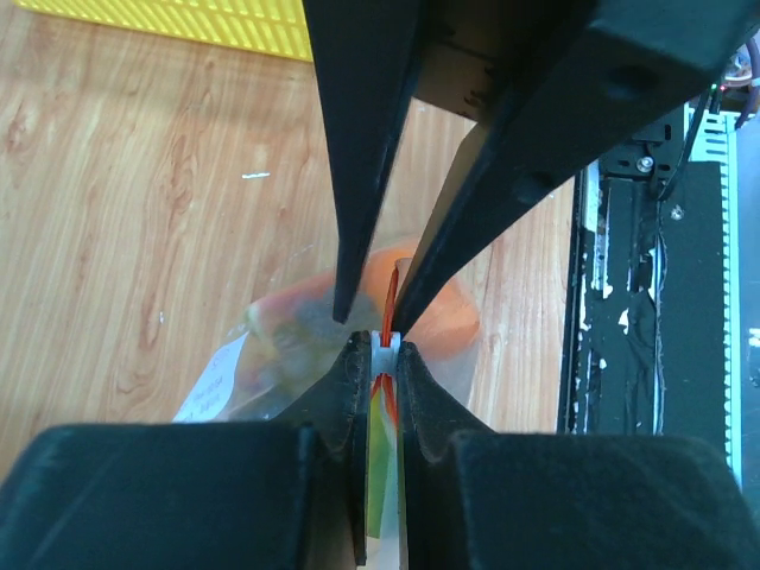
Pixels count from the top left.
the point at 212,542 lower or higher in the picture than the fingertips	lower
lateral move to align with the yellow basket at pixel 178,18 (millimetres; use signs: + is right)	-201
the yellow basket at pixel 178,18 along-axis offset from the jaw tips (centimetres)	37.8
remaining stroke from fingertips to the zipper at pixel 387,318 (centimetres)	0.9
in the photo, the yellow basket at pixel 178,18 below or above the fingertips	above
